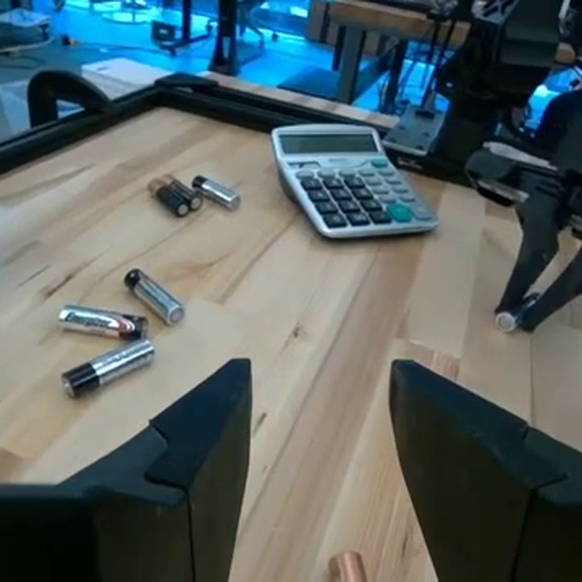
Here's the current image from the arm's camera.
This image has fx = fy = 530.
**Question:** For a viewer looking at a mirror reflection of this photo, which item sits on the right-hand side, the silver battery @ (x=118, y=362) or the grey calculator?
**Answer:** The silver battery.

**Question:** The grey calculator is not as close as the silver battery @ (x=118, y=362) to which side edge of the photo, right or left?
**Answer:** Left.

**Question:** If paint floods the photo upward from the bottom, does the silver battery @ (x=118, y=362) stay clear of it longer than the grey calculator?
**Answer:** No.

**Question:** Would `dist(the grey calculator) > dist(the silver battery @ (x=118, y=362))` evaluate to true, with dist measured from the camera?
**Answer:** Yes.

